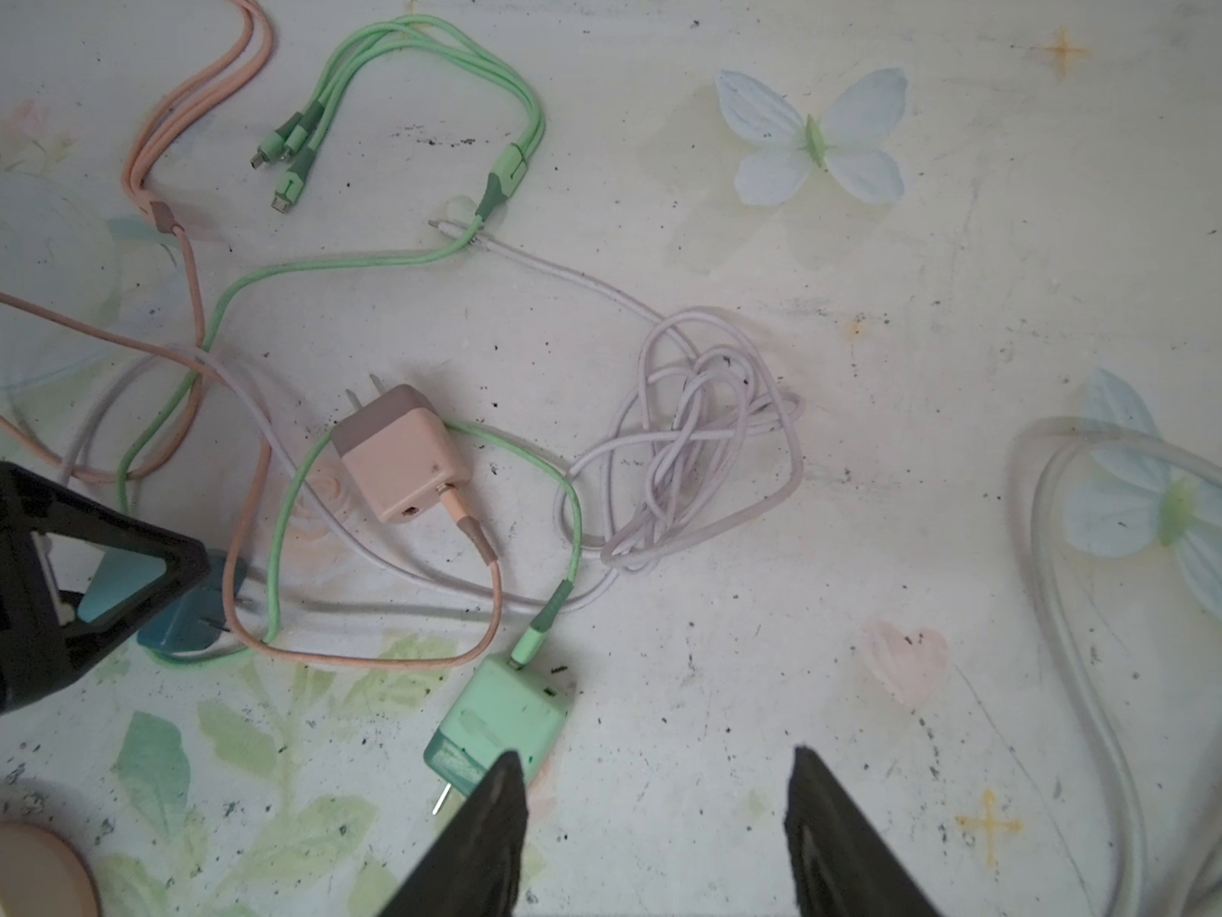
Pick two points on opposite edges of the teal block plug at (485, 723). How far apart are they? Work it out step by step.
True span ≈ 4.1 cm
Opposite edges: (454, 703), (542, 762)
Span in pixels = sqrt((542 - 454)^2 + (762 - 703)^2) = 106 px
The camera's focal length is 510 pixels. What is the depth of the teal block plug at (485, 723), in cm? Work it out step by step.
Depth = focal length * true span / span in pixels = 510 * 4.1 / 106 = 19.7 cm
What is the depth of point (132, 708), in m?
0.235
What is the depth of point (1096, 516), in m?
0.232
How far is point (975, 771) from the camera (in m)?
0.214
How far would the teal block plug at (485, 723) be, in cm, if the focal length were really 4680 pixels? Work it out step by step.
Depth = focal length * true span / span in pixels = 4680 * 4.1 / 106 = 181.0 cm
